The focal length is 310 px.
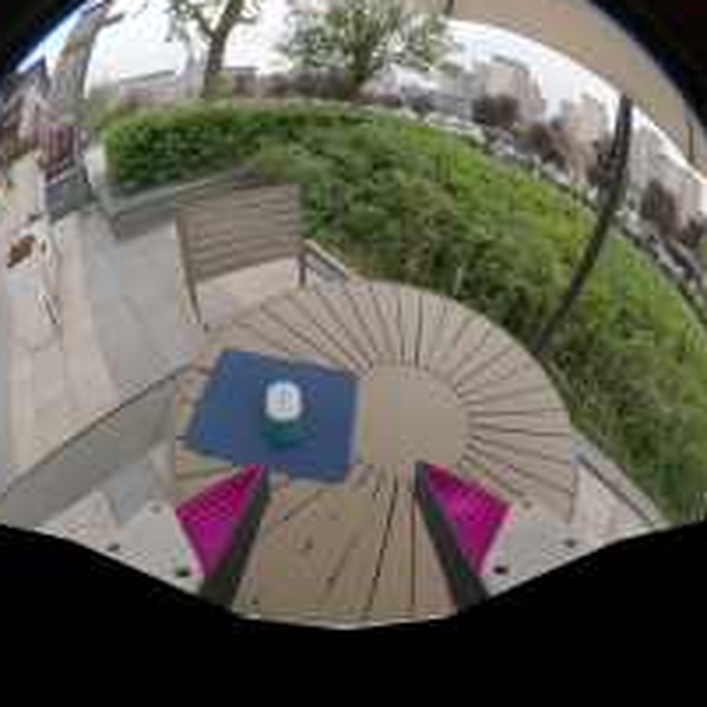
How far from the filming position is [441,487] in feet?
0.419

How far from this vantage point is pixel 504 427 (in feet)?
1.720

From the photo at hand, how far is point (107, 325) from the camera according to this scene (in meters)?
1.431

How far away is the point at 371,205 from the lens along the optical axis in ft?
6.959

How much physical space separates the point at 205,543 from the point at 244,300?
6.042ft

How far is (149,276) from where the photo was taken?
1.801 meters

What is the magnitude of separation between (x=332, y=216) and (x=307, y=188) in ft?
1.045

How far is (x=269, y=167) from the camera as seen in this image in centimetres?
234.7

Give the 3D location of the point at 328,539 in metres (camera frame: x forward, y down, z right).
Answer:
(0.354, 0.248, -0.031)

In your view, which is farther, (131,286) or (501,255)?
(131,286)

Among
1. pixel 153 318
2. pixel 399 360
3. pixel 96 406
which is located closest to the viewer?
pixel 399 360

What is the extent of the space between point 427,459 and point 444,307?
42.7cm

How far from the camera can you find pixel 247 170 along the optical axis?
104.74 inches

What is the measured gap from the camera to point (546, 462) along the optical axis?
0.476m

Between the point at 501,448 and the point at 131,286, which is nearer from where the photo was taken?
the point at 501,448

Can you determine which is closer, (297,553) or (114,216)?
(297,553)

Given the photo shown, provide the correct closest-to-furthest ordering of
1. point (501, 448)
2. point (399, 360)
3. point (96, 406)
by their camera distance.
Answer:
point (501, 448) < point (399, 360) < point (96, 406)

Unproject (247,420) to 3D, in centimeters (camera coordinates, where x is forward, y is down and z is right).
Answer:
(45.4, 10.5, -16.4)

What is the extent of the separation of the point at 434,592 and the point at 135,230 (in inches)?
124.47

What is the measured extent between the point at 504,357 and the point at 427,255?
4.680 ft

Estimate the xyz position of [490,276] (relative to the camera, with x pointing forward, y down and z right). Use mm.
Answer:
(1647, -452, 809)

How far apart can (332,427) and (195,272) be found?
2.555 feet

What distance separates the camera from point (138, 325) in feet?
4.868
